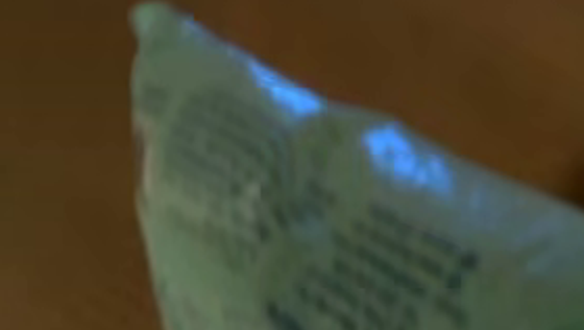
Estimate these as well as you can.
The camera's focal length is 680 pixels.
<question>distance from camera to the spot at pixel 119,328? Answer in a sentence.</question>
<answer>The depth is 16.0 in.</answer>
<question>please estimate depth for the spot at pixel 13,285
Answer in a sentence.</question>
<answer>I'd estimate 16.1 in.</answer>
<question>The spot at pixel 436,105 is how far from the camera? Tell me briefly.</question>
<answer>Roughly 17.1 in.</answer>
<question>How far into the scene is the spot at pixel 493,49, counting from the camera? Answer in a sentence.</question>
<answer>It's 17.4 in away.</answer>
